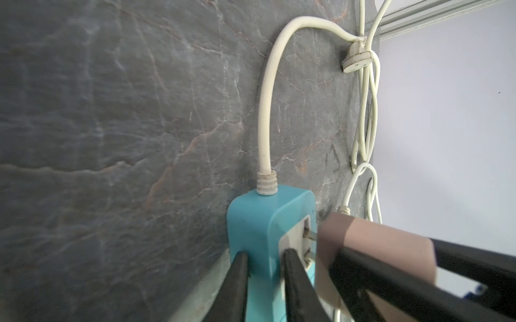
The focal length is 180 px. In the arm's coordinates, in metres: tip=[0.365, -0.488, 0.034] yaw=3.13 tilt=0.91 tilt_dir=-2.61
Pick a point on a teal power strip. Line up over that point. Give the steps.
Teal power strip: pixel (262, 217)
Where the gripper would land: (260, 262)
Gap right in the picture ≈ -0.002 m
Gap up in the picture ≈ 0.024 m
Picture right, in the arm's axes = (cos(yaw), sin(yaw)) = (cos(3.13), sin(3.13)) = (-1.000, 0.012)
Picture up, in the arm's axes = (-sin(yaw), cos(yaw)) = (-0.012, -1.000)
Move = gap right × picture right + gap up × picture up = -0.002 × (-1.000, 0.012) + 0.024 × (-0.012, -1.000) = (0.002, -0.024) m
New position = tip + move = (0.365, -0.488) + (0.002, -0.024) = (0.367, -0.512) m
Length of the move = √(0.002² + (-0.024)²) = 0.024 m
Lined up before the move (within 0.02 m)? 0.024 ≥ 0.02, so no
